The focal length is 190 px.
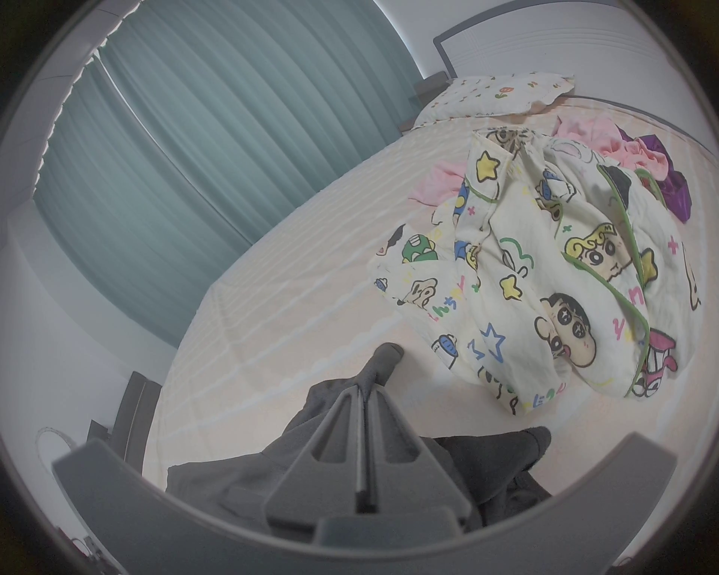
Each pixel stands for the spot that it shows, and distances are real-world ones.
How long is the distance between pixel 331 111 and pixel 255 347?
54.07 inches

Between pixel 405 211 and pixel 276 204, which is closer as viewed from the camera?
pixel 405 211

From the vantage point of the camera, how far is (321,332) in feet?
0.805

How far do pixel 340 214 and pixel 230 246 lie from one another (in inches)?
46.27

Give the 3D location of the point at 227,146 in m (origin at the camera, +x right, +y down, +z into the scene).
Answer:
(-0.820, -0.880, 0.896)

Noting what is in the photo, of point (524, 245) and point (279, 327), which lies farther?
point (279, 327)

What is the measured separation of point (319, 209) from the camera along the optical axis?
668 millimetres

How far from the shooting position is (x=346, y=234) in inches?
15.51

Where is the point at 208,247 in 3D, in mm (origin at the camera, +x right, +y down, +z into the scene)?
(-1125, -302, 1207)

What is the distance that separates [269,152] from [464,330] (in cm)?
139.0

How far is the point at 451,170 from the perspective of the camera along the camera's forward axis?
250mm

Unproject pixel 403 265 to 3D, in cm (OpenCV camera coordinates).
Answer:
(4.8, -2.4, 20.4)

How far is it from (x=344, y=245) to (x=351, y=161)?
111.3 centimetres

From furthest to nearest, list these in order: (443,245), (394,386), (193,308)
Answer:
(193,308) > (443,245) > (394,386)

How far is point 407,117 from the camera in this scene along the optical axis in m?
1.093

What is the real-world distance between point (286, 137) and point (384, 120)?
0.666m

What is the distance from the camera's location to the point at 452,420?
0.377 ft

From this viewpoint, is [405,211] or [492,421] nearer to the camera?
[492,421]

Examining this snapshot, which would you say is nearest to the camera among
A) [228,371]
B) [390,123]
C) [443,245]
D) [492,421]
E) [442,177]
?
[492,421]

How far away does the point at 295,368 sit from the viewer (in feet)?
0.750

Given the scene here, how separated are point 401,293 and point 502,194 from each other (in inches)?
5.08

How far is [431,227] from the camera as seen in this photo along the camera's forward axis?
0.847ft

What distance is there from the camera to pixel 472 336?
0.130m
